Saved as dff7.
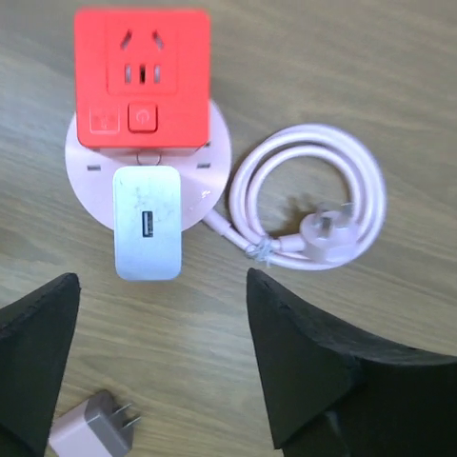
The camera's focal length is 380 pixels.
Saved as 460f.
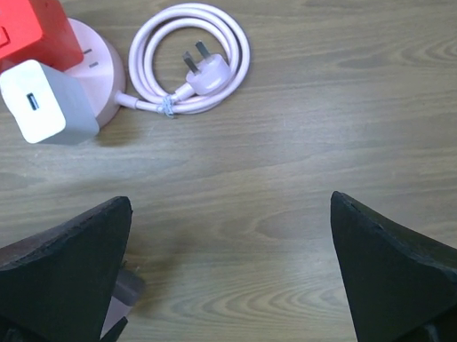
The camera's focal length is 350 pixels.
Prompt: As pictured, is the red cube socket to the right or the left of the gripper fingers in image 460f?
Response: Left

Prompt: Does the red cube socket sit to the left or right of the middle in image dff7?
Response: Left

